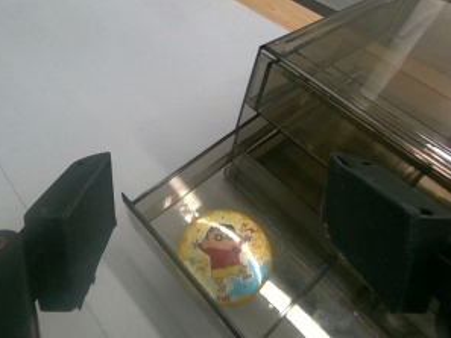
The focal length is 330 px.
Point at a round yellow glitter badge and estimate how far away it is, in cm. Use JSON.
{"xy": [223, 252], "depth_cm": 15.0}
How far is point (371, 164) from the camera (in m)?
0.09
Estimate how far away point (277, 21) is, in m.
0.39
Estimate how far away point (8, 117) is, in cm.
24.5
